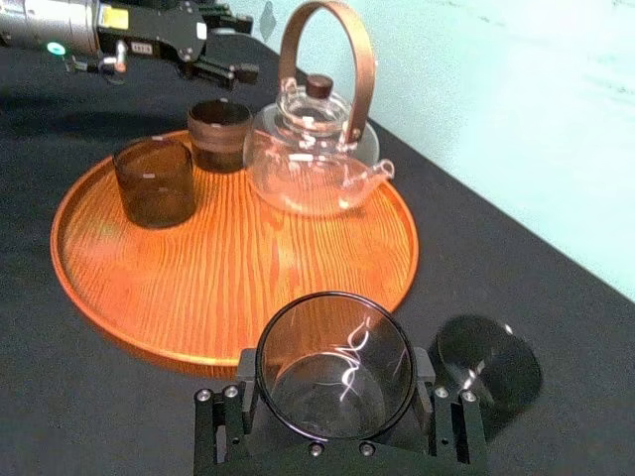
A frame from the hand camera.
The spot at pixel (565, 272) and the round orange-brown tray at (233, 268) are 33.3 cm apart.
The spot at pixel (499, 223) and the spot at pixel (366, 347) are 31.9 cm apart.
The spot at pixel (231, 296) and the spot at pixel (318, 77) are 21.7 cm apart.
